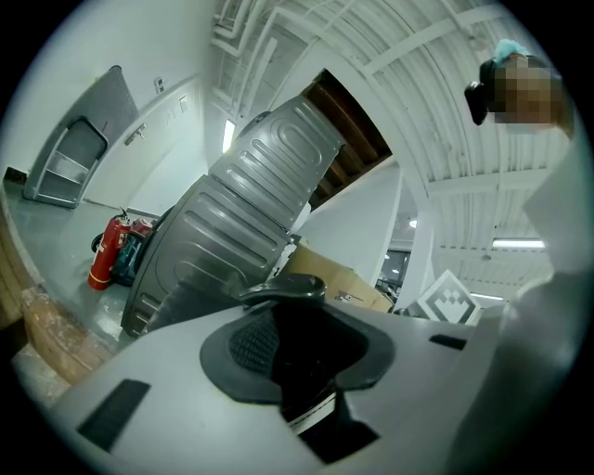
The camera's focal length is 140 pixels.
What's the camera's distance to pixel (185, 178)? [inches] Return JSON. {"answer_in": 107.3}
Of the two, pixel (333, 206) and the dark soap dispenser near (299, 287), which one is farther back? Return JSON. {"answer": "pixel (333, 206)"}
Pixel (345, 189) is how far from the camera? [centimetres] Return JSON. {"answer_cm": 190.2}
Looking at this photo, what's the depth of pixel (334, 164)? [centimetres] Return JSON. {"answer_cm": 171.9}
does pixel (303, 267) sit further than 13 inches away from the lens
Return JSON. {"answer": true}
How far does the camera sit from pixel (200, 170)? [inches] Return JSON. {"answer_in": 126.4}
